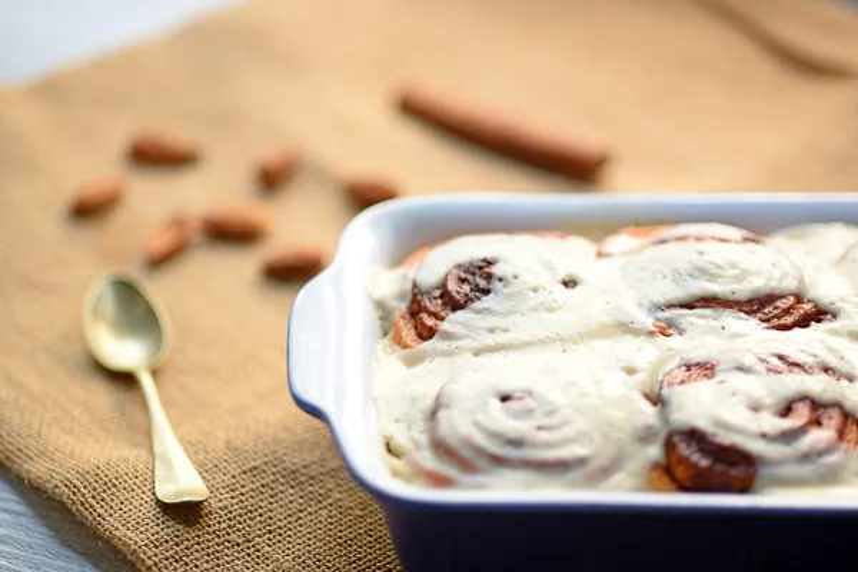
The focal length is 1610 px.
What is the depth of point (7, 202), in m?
0.62
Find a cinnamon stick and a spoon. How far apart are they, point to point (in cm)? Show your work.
Cinnamon stick: pixel (505, 133), depth ≈ 64.1 cm
Spoon: pixel (137, 355), depth ≈ 54.7 cm
Gap in the image plane ≈ 15.5 cm
Depth gap = 64.1 − 54.7 = 9.4 cm
Distance = √(gap in the image plane² + depth gap²) = √(15.5² + 9.4²) = 18.1 cm
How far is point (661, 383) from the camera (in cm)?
44.1
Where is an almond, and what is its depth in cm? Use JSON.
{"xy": [163, 148], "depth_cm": 63.8}
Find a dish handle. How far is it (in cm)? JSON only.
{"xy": [312, 343], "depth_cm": 46.0}
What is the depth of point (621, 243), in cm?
49.4
